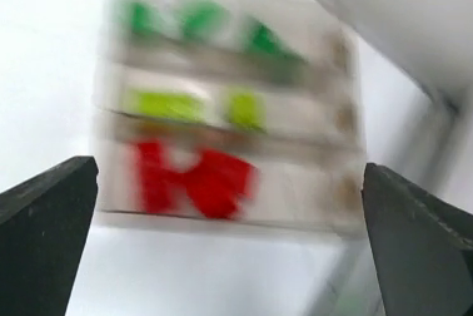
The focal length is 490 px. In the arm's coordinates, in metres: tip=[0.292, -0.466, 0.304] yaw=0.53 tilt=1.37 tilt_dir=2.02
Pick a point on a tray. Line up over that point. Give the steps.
Tray: at (315, 203)
Where the gripper would land: (115, 292)
Offset right in the image ≈ 0.181 m
Offset up in the image ≈ 0.091 m
Image right, in the arm's axes = (cos(yaw), sin(yaw)) = (cos(0.53), sin(0.53)) = (0.863, 0.506)
Image up, in the arm's axes = (-sin(yaw), cos(yaw)) = (-0.506, 0.863)
Move = offset right · image right + offset up · image up = 0.181 · (0.863, 0.506) + 0.091 · (-0.506, 0.863) = (0.110, 0.170) m
New position = tip + move = (0.292, -0.466) + (0.110, 0.170) = (0.402, -0.296) m
Distance to move = √(0.110² + 0.170²) = 0.202 m
Lined up to begin with (within 0.02 m)? 0.202 ≥ 0.02, so no
